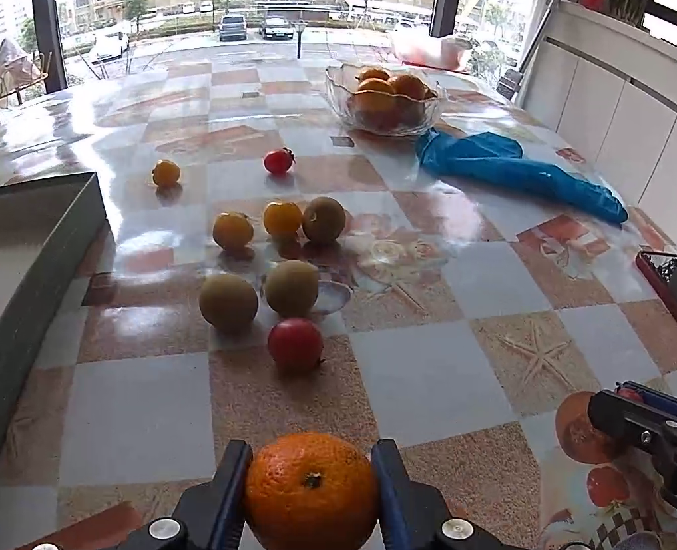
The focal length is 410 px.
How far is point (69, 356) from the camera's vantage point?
16.4 cm

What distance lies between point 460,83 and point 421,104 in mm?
328

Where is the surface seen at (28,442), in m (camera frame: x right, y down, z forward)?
(-0.132, 0.065, 0.127)

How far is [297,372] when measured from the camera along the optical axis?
17.4 centimetres

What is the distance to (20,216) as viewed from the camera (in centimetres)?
24.2

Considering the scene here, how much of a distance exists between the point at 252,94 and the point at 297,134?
0.479 ft

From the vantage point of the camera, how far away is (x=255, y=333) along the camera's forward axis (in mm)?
188

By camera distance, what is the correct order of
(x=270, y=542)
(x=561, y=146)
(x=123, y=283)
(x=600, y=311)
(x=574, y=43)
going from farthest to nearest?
(x=574, y=43) > (x=561, y=146) > (x=600, y=311) > (x=123, y=283) > (x=270, y=542)

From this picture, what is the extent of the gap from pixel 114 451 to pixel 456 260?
0.699ft

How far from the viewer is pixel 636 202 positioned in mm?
1310

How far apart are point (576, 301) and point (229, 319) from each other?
212 millimetres

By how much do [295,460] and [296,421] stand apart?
0.064 meters

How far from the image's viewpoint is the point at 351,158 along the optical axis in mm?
340

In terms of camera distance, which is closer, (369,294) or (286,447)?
(286,447)

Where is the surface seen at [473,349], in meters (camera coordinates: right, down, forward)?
(0.068, 0.035, 0.196)

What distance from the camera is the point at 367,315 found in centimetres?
20.4

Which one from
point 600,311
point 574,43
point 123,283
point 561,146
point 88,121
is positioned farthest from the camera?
point 574,43

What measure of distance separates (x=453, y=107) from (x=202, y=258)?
421mm

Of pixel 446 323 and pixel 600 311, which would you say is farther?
pixel 600 311

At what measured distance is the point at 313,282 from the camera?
0.192m

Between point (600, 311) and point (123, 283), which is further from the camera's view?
point (600, 311)

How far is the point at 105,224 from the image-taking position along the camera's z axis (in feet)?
0.804

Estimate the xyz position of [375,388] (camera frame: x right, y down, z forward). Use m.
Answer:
(0.016, 0.049, 0.172)
